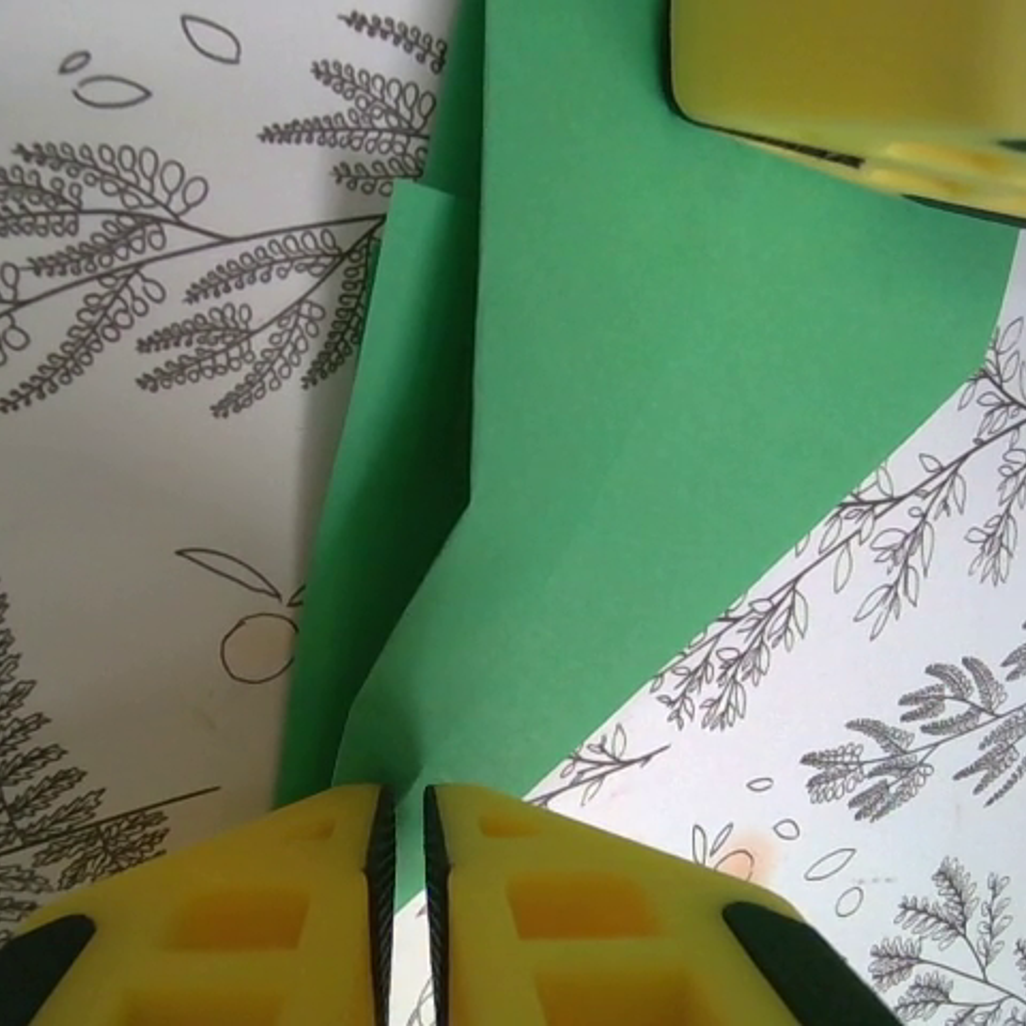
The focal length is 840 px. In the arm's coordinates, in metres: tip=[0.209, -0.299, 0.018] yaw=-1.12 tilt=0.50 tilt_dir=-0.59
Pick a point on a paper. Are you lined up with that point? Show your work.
Paper: pixel (556, 428)
Going straight down, the gripper lands at: (391, 800)
Offset right in the image ≈ 0.021 m
Offset up in the image ≈ 0.042 m
Image right, in the arm's axes = (cos(yaw), sin(yaw)) = (cos(-1.12), sin(-1.12)) = (0.436, -0.900)
Image up, in the arm's axes = (-sin(yaw), cos(yaw)) = (0.900, 0.436)
Move = offset right × image right + offset up × image up = 0.021 × (0.436, -0.900) + 0.042 × (0.900, 0.436) = (0.047, -0.001) m
Goal = tip + move = (0.209, -0.299) + (0.047, -0.001) = (0.256, -0.300) m
Distance to move = √(0.047² + (-0.001)²) = 0.047 m
Lined up (within 0.02 m)? 0.047 ≥ 0.02, so no
